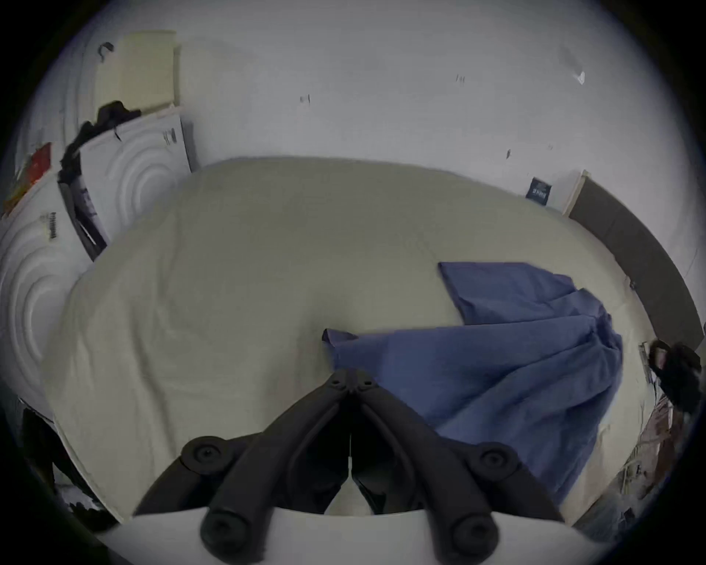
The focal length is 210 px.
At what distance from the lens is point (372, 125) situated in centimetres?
71.5

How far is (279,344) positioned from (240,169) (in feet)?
2.234

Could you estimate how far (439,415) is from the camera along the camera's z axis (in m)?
0.146

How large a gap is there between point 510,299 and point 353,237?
264 mm

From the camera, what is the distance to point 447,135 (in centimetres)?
70.7

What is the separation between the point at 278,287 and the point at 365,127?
0.830 metres

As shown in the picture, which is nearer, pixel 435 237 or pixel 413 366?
pixel 413 366

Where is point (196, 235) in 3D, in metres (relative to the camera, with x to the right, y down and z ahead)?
(-0.290, -0.088, 0.308)

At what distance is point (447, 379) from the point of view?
6.40 inches

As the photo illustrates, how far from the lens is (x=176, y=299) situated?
8.34 inches

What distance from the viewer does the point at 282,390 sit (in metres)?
0.164

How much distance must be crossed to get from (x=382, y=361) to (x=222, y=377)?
15.4cm

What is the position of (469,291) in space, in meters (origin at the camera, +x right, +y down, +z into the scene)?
(0.160, 0.011, 0.262)

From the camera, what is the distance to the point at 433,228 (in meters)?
0.371

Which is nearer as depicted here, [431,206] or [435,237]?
[435,237]

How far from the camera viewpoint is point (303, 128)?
0.727 meters

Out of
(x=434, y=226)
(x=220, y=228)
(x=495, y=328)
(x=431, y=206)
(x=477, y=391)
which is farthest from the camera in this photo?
(x=431, y=206)

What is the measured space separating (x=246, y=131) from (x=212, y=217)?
0.710m

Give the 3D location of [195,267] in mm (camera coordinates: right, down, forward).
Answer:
(-238, -24, 255)

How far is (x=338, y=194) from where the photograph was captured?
17.65 inches

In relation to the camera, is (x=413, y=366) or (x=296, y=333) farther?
(x=296, y=333)

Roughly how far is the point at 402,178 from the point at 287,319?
568 mm

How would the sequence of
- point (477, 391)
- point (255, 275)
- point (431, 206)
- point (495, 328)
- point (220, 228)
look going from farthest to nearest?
point (431, 206), point (220, 228), point (255, 275), point (495, 328), point (477, 391)
